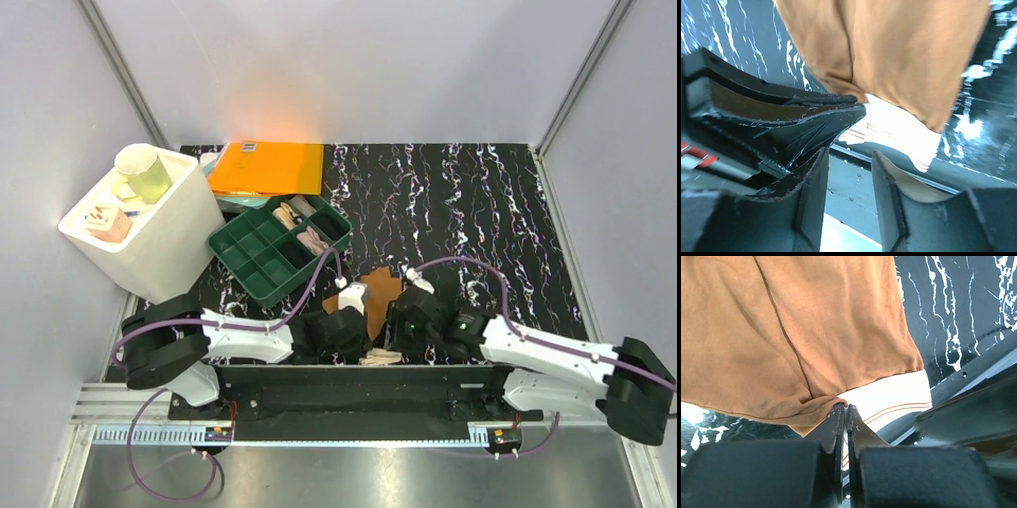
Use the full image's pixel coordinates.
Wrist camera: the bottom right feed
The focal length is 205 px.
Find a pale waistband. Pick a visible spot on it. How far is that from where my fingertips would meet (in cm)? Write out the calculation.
Where the fingertips would meet: at (846, 410), depth ≈ 14.9 cm
Pale waistband: at (891, 398), depth ≈ 16.6 cm
Forward = object depth − fingertip depth = 16.6 − 14.9 = 1.7 cm
Right of the fingertips ≈ 3.6 cm
Down from the fingertips ≈ -0.7 cm
Straight-line distance = √(forward² + right² + down²) = √(1.7² + 3.6² + (-0.7)²) = 4.0 cm
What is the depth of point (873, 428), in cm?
16.7
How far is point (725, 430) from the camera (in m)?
0.130
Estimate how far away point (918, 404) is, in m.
0.172
